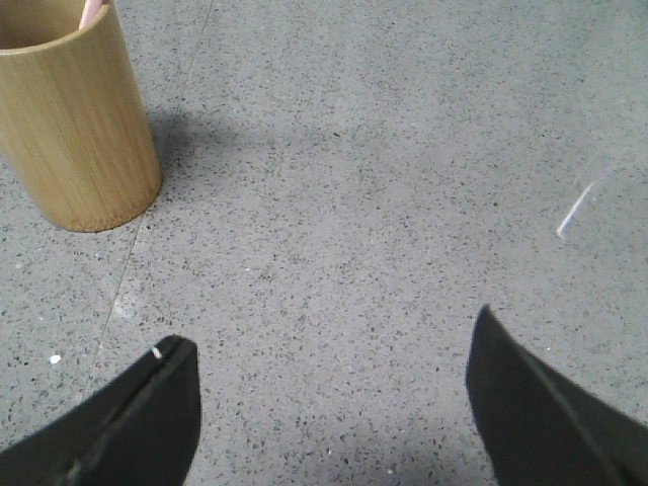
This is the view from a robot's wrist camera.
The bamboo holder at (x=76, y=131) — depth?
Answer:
0.252 m
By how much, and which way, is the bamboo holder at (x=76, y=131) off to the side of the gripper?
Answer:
0.127 m left
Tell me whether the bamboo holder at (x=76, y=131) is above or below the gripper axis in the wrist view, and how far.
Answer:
0.029 m up
